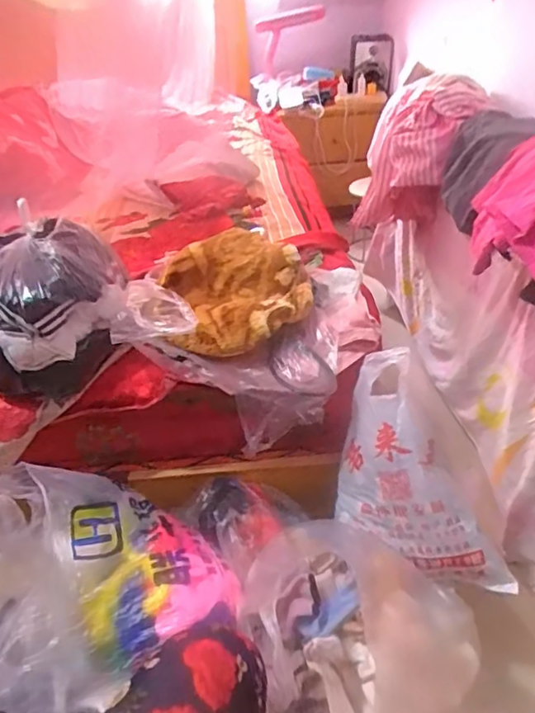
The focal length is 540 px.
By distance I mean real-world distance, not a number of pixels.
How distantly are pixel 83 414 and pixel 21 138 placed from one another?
36.62 inches

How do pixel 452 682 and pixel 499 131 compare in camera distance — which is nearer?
pixel 452 682

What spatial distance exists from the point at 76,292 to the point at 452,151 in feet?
3.04

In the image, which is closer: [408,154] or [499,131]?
[499,131]

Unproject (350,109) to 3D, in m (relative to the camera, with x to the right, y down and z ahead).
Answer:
(0.407, -1.214, 2.670)

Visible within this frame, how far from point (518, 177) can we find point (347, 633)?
2.299ft

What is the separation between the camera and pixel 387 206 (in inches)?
60.62

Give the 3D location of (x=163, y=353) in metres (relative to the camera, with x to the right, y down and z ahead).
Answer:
(-0.162, -0.004, 0.842)

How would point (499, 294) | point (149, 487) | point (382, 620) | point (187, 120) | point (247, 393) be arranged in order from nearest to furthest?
point (382, 620) → point (247, 393) → point (149, 487) → point (499, 294) → point (187, 120)

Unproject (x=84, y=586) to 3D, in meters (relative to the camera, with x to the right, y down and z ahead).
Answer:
(-0.227, 0.285, 0.675)

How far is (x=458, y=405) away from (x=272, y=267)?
72.1cm

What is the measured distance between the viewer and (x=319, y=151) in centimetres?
273.9

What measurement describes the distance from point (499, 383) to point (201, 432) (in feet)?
2.08

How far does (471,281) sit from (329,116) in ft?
5.79

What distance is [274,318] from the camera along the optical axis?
818mm

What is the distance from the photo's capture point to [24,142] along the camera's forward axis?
56.27 inches

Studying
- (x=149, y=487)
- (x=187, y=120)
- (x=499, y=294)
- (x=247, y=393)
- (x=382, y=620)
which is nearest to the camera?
(x=382, y=620)

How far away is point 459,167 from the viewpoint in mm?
1160

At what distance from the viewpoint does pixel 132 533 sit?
2.475 feet

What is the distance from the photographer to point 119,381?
856mm

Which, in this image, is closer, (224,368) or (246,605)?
(246,605)

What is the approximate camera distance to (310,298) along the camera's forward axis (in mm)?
885

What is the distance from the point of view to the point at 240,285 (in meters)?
0.92
